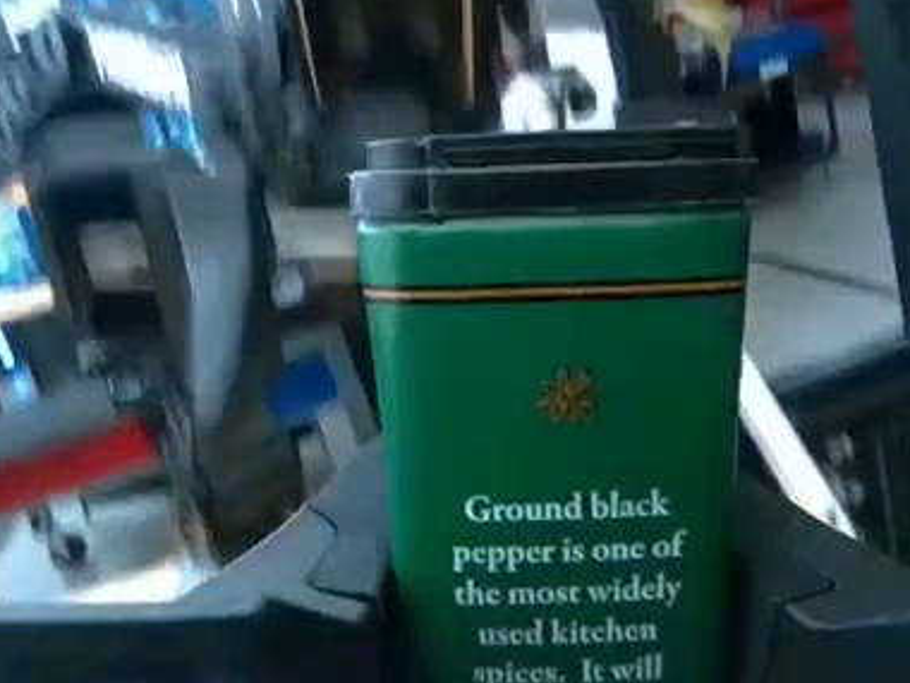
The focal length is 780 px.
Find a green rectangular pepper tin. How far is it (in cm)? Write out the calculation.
Location: (554, 444)
Edge pixels: (384, 434), (738, 434)
Size in pixels = 738 - 384 = 354 px
True size ~ 2.8 cm
Distance from the camera = focal length * true size / size in pixels = 780 * 2.8 / 354 = 6.2 cm
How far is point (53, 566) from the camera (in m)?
2.663
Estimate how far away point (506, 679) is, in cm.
6.4
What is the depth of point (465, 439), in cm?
6.0
